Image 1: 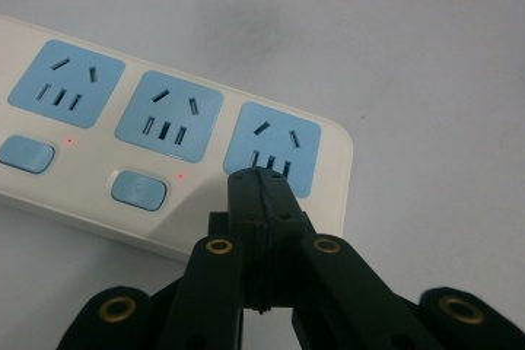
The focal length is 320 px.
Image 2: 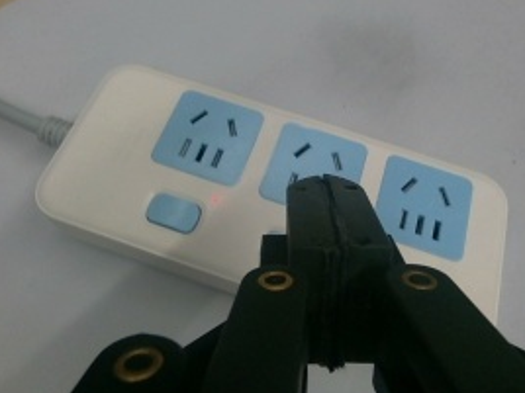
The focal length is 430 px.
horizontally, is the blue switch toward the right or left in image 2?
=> Left
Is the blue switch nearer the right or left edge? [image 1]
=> Left
